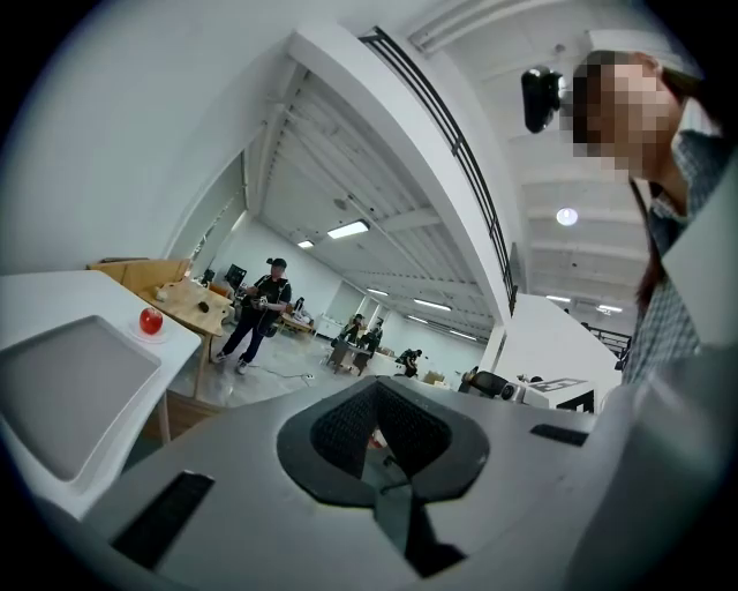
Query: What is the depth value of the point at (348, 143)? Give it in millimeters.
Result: Around 1452 mm.
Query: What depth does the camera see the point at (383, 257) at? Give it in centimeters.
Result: Estimated at 384.0 cm.
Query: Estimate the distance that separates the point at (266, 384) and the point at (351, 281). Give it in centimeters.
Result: About 397.8 cm.
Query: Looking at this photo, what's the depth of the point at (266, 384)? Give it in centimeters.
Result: The camera is 199.5 cm from the point at (266, 384).
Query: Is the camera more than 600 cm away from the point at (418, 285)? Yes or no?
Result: No
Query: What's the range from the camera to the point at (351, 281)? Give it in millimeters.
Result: The depth is 5540 mm.
